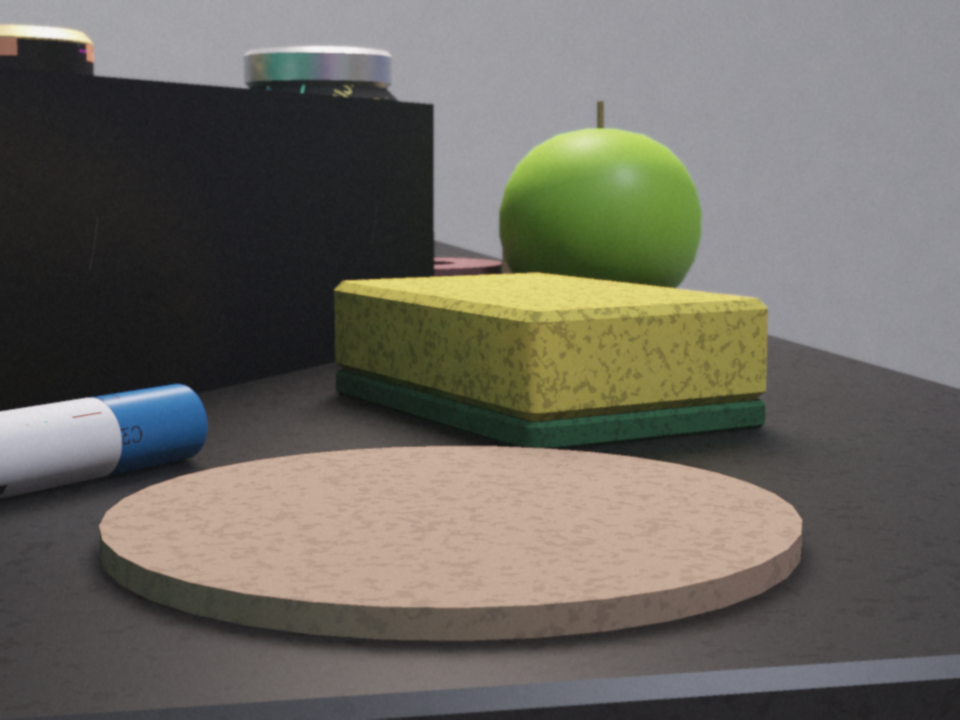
The sponge at (x=553, y=357) has a depth from the camera of 12 inches.
The straight-line distance between the spot at pixel (x=883, y=14) and the sponge at (x=553, y=357) is 155 inches.
Measured point to point, the spot at pixel (x=712, y=46) and the spot at pixel (x=769, y=585) are 142 inches apart.
The coaster at (x=450, y=542) is at a depth of 8 inches.
In camera coordinates, the spot at pixel (x=712, y=46) has a depth of 145 inches.
Comparing how far the spot at pixel (x=769, y=585) and the spot at pixel (x=340, y=82) are from the camera, the farther is the spot at pixel (x=340, y=82).
Of the spot at pixel (x=284, y=353) and the spot at pixel (x=883, y=14), the more distant from the viewpoint is the spot at pixel (x=883, y=14).
In the real scene, the spot at pixel (x=284, y=353) and the coaster at (x=450, y=542) are separated by 8 inches, point to point.
